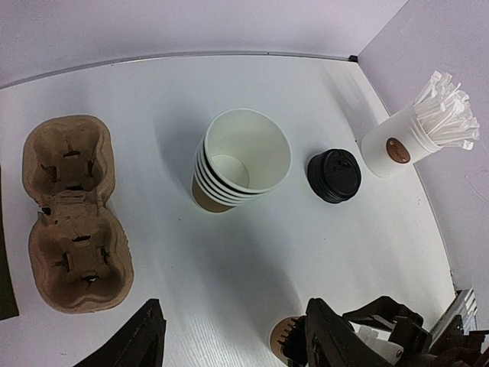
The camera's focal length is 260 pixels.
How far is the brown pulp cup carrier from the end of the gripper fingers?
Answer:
The brown pulp cup carrier is 20.6 cm away.
